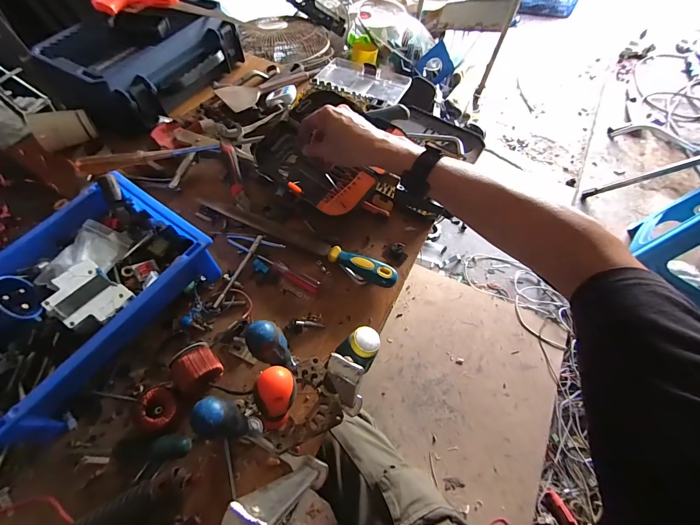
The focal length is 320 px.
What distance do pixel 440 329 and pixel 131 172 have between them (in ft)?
3.384

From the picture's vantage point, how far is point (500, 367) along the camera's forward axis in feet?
3.602

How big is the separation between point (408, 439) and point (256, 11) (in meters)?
1.949

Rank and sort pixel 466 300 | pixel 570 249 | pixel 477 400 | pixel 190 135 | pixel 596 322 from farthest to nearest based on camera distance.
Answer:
pixel 466 300, pixel 477 400, pixel 190 135, pixel 570 249, pixel 596 322

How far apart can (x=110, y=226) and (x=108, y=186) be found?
0.188ft

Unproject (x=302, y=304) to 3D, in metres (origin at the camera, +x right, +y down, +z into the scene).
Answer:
(-0.070, 0.063, 0.473)

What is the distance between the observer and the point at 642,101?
1868mm

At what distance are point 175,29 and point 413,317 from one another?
1.056 meters

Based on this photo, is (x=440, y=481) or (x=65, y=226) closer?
(x=65, y=226)

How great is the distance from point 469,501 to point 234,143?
1.114 meters

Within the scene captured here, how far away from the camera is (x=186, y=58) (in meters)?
0.631

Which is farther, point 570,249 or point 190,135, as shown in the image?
point 190,135

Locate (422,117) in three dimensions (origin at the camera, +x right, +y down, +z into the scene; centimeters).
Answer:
(14.7, -29.4, 64.2)

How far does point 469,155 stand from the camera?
59.2 centimetres

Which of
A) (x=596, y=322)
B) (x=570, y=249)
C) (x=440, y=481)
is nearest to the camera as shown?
(x=596, y=322)

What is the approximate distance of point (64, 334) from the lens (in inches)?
14.79

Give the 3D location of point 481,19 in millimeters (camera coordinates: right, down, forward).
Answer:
(643, -1192, 1556)

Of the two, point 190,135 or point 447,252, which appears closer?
point 190,135

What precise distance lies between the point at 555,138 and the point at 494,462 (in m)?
1.714

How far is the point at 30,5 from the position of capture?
4.235 ft

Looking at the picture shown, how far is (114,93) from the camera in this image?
55.6 cm

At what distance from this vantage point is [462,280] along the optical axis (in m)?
1.302

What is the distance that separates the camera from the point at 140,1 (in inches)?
25.92
